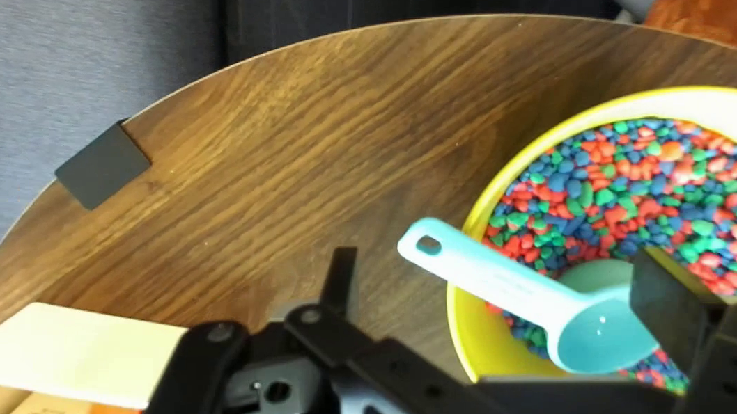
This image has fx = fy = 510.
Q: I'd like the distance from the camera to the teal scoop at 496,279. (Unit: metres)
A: 0.203 m
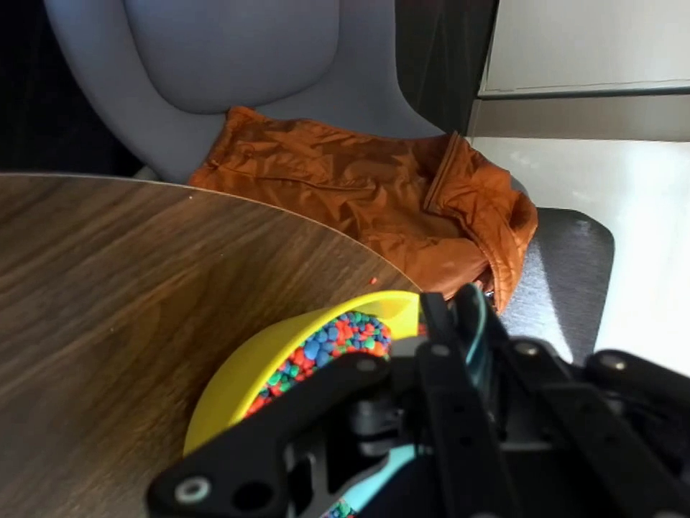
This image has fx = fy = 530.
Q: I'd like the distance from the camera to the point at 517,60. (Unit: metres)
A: 2.077 m
